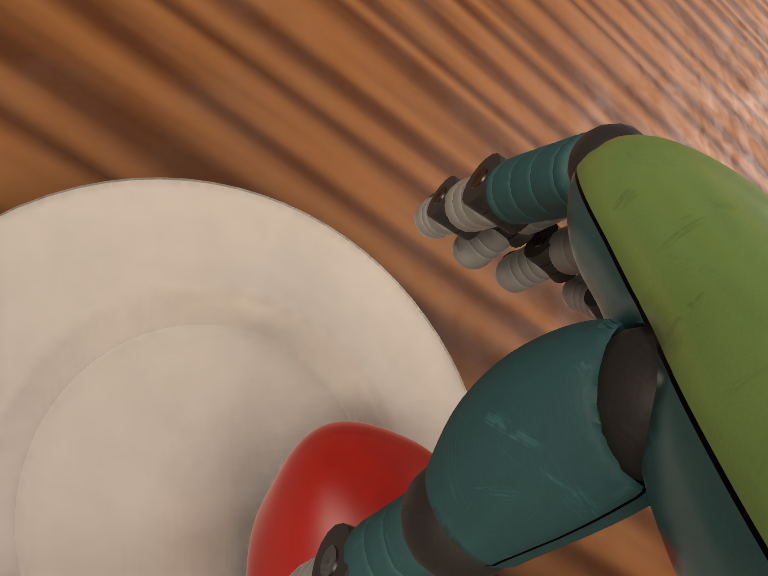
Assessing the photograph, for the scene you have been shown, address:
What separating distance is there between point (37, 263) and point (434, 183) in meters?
0.245

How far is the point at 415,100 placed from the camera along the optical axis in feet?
1.498

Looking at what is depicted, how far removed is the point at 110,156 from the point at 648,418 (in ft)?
0.956

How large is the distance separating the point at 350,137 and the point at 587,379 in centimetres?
33.5

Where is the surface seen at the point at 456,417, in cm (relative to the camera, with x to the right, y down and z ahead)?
(1.2, 2.1, 11.4)

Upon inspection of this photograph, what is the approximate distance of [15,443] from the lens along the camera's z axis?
9.85 inches

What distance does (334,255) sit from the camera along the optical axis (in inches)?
13.76

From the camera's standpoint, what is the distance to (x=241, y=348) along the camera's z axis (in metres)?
0.318

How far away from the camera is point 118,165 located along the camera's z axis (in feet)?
1.054

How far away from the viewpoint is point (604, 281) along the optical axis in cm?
10.9

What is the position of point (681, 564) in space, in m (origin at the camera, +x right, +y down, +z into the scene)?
(0.035, 0.032, 0.081)

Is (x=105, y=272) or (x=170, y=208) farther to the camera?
(x=170, y=208)

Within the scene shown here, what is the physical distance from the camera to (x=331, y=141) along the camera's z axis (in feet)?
1.318

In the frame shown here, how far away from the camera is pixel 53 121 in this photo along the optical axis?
311 millimetres

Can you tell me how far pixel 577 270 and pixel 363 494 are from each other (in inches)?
4.18

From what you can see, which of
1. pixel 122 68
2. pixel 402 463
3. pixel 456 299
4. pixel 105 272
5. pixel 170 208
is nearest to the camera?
pixel 402 463

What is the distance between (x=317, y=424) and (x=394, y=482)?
0.290 feet

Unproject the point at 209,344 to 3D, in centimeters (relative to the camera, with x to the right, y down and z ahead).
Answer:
(-7.8, 2.5, 31.0)

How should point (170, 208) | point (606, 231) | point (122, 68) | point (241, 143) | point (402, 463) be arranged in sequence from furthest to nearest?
point (241, 143) > point (122, 68) > point (170, 208) > point (402, 463) > point (606, 231)

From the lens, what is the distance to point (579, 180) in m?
0.127

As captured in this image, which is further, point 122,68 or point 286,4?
point 286,4

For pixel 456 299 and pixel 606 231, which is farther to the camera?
pixel 456 299

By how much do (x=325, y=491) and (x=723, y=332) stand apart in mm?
180
